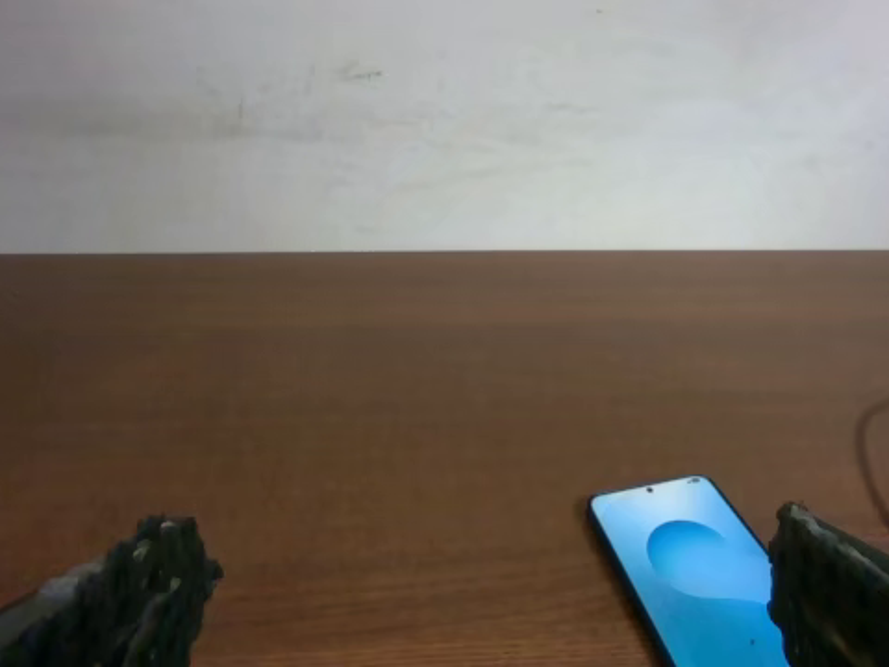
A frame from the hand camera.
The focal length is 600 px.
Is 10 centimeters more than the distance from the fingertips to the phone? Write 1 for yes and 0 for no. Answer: 0
